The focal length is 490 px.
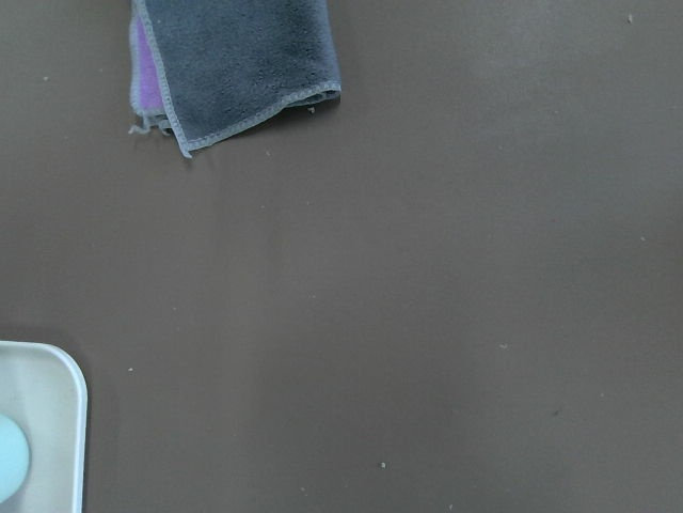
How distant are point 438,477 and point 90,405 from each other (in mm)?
221

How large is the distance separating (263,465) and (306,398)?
49mm

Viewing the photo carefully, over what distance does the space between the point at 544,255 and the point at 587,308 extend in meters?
0.036

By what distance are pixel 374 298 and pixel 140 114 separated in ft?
0.613

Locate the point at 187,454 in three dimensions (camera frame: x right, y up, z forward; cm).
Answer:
(-9.5, -12.3, 30.3)

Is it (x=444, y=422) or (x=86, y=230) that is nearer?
(x=444, y=422)

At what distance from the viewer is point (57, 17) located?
33.3cm

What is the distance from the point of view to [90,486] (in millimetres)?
314

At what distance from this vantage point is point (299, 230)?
297 millimetres

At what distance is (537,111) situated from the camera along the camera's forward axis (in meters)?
0.275

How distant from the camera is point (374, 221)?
0.947 ft

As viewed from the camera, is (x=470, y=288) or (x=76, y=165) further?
(x=76, y=165)

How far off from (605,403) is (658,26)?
8.11 inches

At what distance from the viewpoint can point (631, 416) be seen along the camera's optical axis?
260mm

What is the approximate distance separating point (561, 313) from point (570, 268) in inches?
0.98

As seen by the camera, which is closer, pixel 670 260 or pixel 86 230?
pixel 670 260

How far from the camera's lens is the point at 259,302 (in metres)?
0.299

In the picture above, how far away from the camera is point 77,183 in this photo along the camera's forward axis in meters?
0.325

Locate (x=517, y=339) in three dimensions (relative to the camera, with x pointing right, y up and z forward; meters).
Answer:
(0.097, -0.047, 0.272)

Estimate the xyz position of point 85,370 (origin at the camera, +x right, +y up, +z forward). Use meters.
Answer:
(-0.165, -0.075, 0.318)

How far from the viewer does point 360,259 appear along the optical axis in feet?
0.949
